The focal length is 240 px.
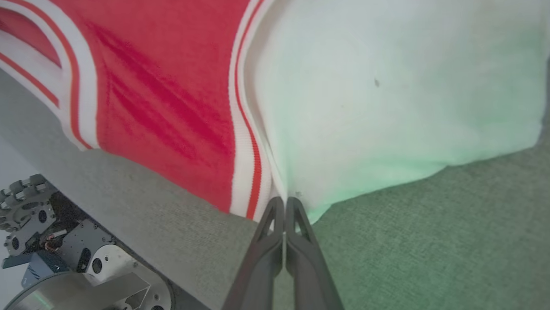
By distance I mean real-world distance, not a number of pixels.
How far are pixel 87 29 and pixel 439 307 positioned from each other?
0.24 m

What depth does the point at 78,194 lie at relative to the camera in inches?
6.46

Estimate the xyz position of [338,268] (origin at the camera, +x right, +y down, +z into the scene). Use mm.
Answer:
(33, 60, 125)

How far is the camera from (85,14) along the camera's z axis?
14.3cm

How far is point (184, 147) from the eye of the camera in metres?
0.13

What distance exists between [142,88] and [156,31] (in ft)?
0.11

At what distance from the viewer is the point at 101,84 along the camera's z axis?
5.43 inches

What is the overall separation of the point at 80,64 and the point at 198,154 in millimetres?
88

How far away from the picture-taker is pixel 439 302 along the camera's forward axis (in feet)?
0.37

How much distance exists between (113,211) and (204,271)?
0.239 feet

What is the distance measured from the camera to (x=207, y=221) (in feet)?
0.46

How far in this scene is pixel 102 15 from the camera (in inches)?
5.53

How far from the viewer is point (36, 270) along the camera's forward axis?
0.20 m

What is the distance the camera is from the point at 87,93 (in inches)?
5.41

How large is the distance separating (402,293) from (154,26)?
0.639 ft

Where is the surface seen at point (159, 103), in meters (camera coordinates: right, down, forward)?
(-0.065, -0.029, 0.137)

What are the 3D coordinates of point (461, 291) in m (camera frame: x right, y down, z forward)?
(0.090, 0.066, 0.109)

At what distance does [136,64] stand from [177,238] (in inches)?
4.15

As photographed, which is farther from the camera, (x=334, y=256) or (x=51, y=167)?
(x=51, y=167)
